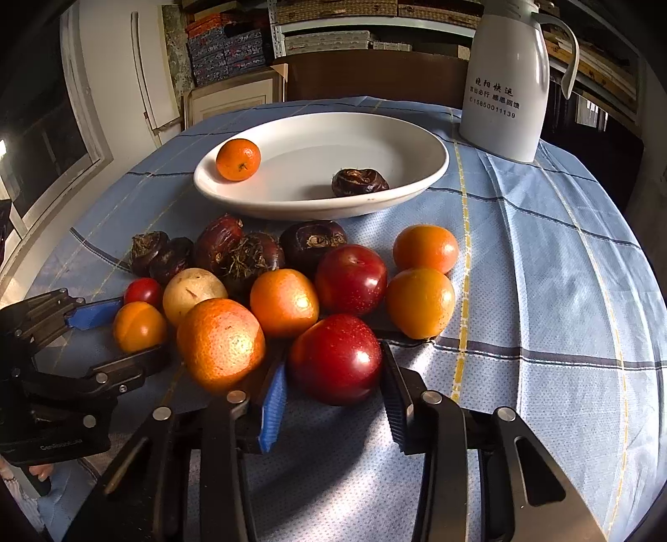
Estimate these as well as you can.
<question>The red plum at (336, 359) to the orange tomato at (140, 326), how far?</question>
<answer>Close to 11.3 cm.</answer>
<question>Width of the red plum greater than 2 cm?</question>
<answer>yes</answer>
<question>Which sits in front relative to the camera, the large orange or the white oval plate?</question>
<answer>The closer one is the large orange.</answer>
